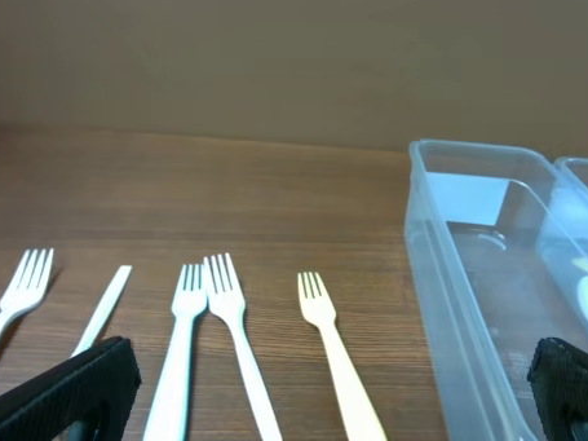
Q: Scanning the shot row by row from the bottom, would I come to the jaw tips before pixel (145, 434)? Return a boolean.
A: False
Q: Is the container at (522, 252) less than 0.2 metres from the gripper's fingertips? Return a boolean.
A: False
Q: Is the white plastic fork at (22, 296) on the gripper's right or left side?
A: Left
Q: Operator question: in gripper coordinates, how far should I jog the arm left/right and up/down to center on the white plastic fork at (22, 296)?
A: 0.244 metres left, then 0.130 metres down
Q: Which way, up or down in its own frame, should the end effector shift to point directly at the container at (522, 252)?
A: Down
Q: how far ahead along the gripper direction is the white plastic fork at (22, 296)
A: ~0.188 metres
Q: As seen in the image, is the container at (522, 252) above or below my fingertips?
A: Above
